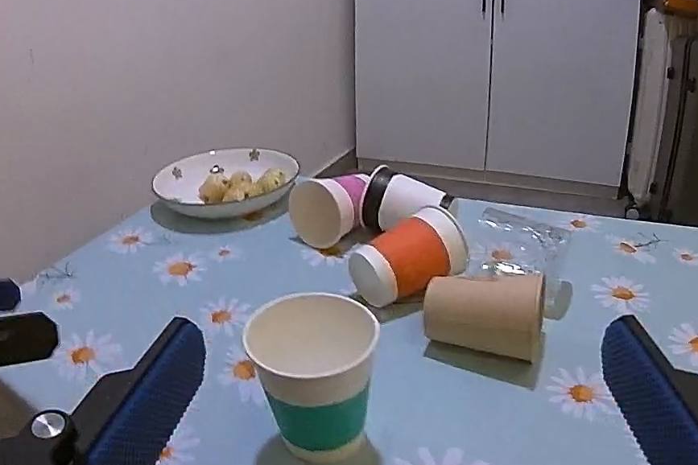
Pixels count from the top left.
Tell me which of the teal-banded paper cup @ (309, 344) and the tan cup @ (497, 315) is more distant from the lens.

The tan cup, by depth.

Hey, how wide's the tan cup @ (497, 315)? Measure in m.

I'd put it at 0.06 m.

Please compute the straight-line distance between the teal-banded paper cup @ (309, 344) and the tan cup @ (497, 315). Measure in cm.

It comes to 13 cm.

